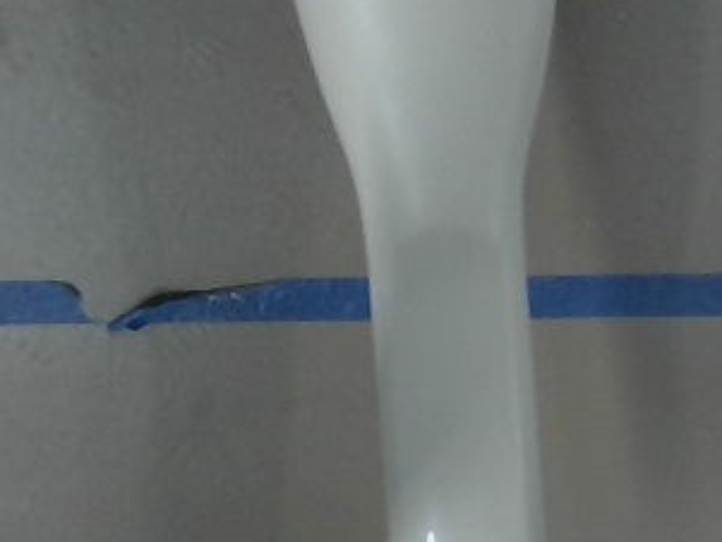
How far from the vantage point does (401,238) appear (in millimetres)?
157

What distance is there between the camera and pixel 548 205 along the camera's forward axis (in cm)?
21.6

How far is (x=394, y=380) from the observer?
0.162 meters

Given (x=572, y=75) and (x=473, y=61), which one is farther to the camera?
(x=572, y=75)

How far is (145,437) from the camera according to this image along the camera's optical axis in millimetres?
244

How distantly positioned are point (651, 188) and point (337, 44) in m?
0.088

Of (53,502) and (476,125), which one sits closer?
(476,125)

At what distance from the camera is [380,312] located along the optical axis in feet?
0.533

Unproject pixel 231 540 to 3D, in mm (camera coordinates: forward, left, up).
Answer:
(257, 29, -60)

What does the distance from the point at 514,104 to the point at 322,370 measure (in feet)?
0.327

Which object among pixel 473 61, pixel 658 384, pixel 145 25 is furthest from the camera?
pixel 658 384

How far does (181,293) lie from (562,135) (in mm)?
82

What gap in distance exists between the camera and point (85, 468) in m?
0.248

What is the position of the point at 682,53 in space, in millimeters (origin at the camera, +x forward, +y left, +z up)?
(201, -59, 40)

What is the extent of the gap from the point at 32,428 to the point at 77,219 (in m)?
0.051

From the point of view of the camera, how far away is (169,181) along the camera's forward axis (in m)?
0.216

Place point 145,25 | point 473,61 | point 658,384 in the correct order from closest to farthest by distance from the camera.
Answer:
point 473,61 < point 145,25 < point 658,384

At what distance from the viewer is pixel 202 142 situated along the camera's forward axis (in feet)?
0.697

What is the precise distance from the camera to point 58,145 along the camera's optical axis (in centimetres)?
21.3

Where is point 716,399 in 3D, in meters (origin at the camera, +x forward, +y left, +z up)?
(0.236, -0.076, -0.027)

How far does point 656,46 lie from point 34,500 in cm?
16.4

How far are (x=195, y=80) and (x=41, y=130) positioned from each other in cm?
3.1

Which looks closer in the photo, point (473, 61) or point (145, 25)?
point (473, 61)
